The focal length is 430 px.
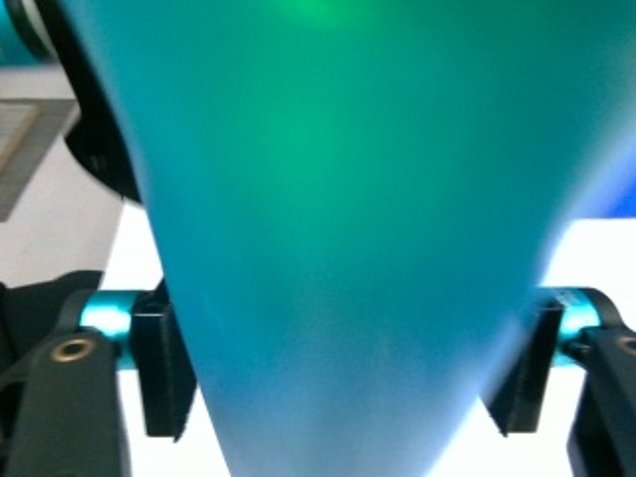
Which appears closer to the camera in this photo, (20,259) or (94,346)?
(94,346)

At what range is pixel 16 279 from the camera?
1.04 metres

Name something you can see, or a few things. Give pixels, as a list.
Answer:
- bottle [336,199]

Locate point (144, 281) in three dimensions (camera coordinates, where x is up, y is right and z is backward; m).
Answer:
(-0.025, -0.104, -0.249)

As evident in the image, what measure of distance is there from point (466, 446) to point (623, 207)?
0.19m

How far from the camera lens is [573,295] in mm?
79

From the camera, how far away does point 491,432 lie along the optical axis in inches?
8.08

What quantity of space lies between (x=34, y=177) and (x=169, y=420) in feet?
4.94

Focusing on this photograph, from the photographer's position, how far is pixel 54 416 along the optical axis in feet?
0.17

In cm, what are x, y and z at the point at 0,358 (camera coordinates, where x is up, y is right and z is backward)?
(-9.0, -23.8, -30.2)

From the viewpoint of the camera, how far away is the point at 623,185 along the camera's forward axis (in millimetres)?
274

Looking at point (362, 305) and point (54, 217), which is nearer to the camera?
point (362, 305)

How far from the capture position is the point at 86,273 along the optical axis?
14.90 inches

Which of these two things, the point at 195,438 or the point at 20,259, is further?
the point at 20,259

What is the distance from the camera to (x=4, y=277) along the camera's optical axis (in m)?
1.04

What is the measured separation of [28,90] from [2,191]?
1.944 feet

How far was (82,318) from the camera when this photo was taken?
0.07m
